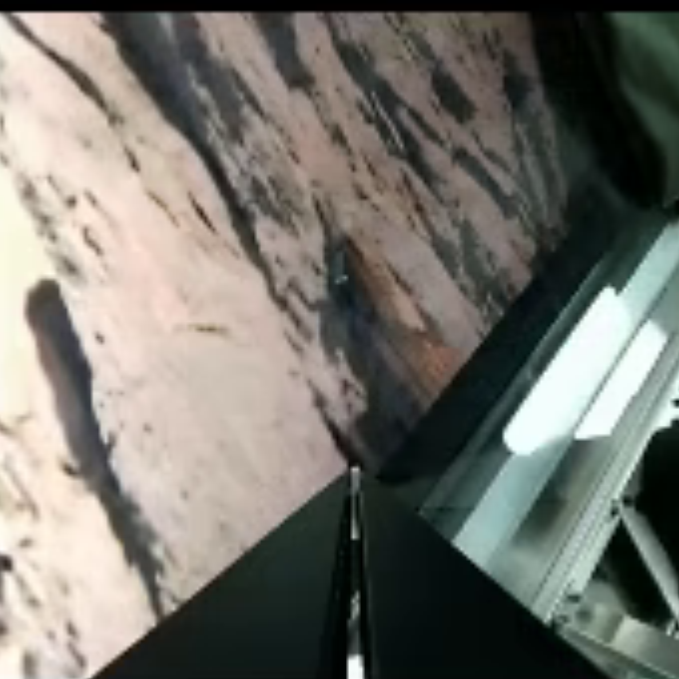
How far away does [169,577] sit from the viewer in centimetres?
49.8

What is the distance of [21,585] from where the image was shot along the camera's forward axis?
1.456 feet

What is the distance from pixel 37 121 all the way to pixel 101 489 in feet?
0.605

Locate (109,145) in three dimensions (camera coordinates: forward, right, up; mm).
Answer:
(502, -119, 101)

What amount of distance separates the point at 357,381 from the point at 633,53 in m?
0.428

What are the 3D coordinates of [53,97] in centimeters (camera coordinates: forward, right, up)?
(48.3, -14.3, 12.1)

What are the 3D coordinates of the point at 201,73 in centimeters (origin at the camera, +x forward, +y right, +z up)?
(54.8, -7.8, 15.1)

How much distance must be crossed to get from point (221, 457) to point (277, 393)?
5.5 centimetres

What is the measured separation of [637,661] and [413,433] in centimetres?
20.7

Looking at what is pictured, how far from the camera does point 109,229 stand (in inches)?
19.56

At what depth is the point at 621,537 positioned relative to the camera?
771mm

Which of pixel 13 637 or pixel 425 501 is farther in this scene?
pixel 425 501

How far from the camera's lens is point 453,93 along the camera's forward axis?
70.5 centimetres

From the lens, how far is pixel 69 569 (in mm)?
461

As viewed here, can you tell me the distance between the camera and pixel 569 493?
745mm

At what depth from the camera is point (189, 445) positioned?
516mm

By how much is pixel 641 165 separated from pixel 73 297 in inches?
23.49

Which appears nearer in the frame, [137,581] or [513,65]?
[137,581]

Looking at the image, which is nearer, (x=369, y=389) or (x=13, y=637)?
(x=13, y=637)

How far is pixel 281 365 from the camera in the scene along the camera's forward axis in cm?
56.5

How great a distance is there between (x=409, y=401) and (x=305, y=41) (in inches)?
9.44
